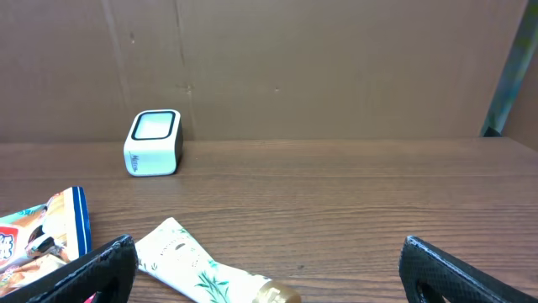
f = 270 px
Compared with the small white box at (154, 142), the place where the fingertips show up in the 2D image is lower.
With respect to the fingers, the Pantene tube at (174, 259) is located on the left.
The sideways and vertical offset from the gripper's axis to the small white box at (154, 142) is 0.203 metres left and 0.117 metres down.
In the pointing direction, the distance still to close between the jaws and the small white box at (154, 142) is 0.374 metres.
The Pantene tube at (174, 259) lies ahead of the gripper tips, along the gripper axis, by 0.143 metres.
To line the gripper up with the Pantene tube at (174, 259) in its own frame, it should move 0.099 metres left and 0.155 metres down.
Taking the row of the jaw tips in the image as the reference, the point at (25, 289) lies below it.
